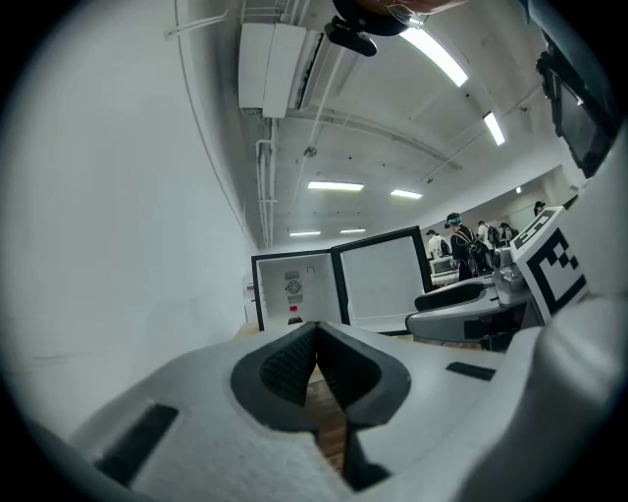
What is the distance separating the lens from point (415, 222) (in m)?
5.17

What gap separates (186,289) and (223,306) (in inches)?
24.27

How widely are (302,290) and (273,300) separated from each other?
0.19m

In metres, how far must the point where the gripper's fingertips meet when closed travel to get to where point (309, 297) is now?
0.83

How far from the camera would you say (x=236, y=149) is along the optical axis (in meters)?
2.03

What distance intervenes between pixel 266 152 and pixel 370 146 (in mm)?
2321

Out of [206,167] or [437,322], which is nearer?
[437,322]

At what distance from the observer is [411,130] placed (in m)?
2.15

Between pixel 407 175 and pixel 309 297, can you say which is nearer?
pixel 309 297

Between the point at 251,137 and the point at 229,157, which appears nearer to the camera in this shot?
the point at 229,157

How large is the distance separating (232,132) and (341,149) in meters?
2.21

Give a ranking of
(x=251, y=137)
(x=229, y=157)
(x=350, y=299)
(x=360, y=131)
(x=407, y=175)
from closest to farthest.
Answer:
(x=350, y=299) < (x=229, y=157) < (x=251, y=137) < (x=360, y=131) < (x=407, y=175)

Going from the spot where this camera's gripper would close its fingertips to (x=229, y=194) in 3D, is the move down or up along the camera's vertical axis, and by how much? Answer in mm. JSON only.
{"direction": "up", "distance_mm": 756}

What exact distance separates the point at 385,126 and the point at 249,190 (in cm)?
318.5

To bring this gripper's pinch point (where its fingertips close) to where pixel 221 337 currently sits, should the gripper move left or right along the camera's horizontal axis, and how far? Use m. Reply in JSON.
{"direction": "left", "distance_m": 0.732}

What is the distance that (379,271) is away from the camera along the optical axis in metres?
0.62

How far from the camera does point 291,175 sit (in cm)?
345.8

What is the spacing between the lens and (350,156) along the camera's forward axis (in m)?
3.06

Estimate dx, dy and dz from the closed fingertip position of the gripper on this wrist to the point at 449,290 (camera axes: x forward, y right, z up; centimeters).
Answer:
(5.0, 18.0, -0.3)

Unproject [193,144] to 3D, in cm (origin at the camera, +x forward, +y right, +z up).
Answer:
(67.3, -78.0, 68.2)

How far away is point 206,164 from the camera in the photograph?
0.93 meters

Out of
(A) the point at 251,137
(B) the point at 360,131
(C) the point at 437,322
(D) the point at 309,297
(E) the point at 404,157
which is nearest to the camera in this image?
(C) the point at 437,322

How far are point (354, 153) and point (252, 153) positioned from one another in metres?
2.20

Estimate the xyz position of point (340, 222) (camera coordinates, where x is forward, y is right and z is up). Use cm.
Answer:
(620.9, 107.7, 119.6)

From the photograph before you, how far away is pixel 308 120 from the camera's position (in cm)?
193.9

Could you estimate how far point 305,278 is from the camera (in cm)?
92.1

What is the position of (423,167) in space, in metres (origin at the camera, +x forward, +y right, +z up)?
(3.408, 3.157, 2.416)
